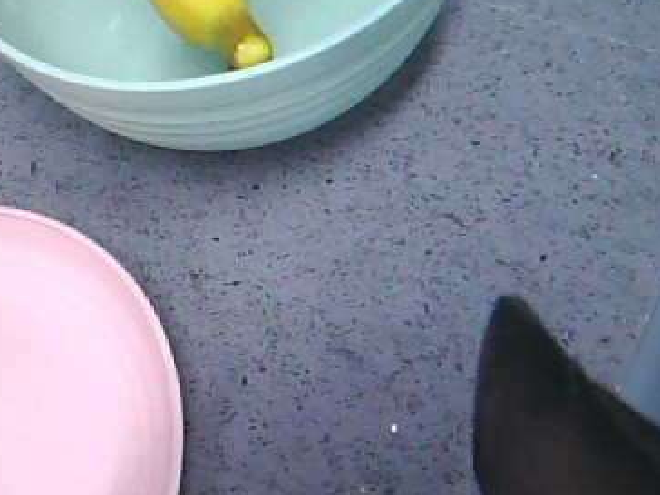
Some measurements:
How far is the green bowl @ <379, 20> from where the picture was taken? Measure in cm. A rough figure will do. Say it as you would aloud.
twenty-six centimetres
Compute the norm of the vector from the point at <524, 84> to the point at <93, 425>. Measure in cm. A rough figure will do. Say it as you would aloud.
twenty-one centimetres
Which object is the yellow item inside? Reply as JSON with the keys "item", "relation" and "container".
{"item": "yellow item", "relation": "in", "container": "pale green bowl"}
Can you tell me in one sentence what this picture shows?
A speckled grey surface holds a pale green bowl with a yellow, banana-like item in it and a round pink dish, with a dark gripper-like shape at the lower right.
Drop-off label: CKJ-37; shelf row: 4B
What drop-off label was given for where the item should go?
CKJ-37
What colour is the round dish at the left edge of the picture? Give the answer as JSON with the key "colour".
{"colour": "pink"}
